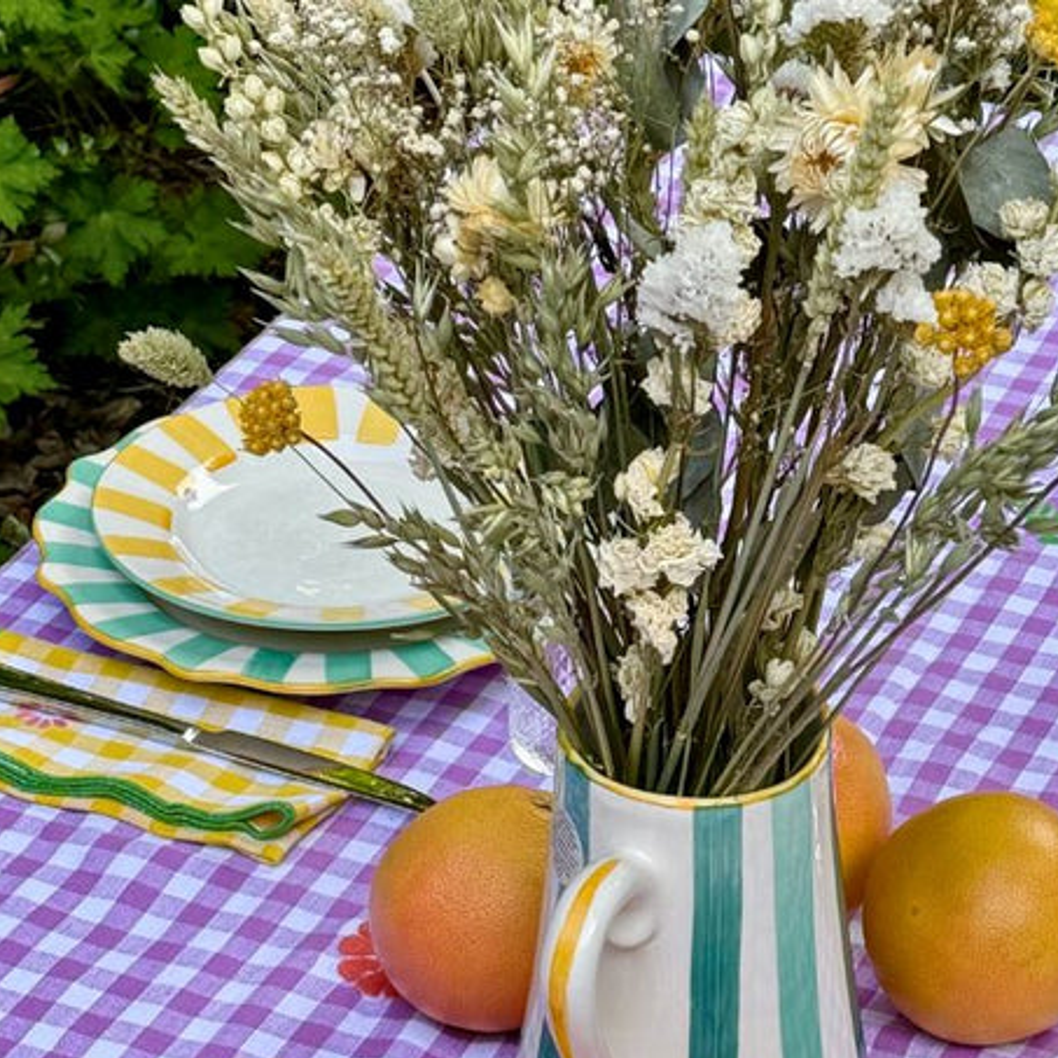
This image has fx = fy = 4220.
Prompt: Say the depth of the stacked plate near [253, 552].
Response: The depth is 185.3 centimeters.

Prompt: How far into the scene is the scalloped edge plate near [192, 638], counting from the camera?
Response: It's 180.9 centimeters away.

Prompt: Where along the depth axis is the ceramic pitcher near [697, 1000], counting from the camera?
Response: It's 147.8 centimeters away.

